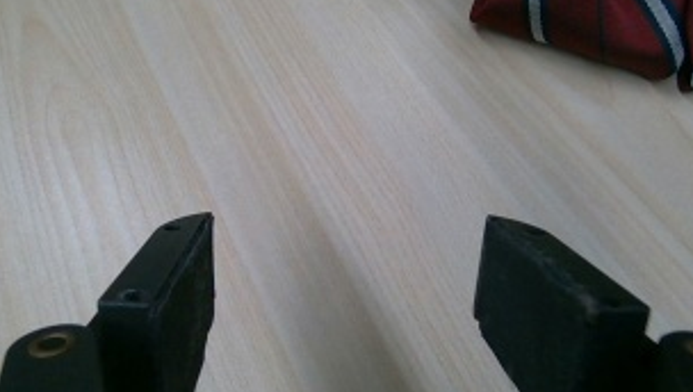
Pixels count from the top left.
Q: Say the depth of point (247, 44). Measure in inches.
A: 7.3
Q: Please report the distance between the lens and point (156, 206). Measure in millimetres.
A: 163
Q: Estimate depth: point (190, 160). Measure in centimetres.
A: 16.9
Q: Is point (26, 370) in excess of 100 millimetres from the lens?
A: No.
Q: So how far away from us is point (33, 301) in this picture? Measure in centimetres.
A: 15.3
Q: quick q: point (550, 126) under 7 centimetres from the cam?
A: No.
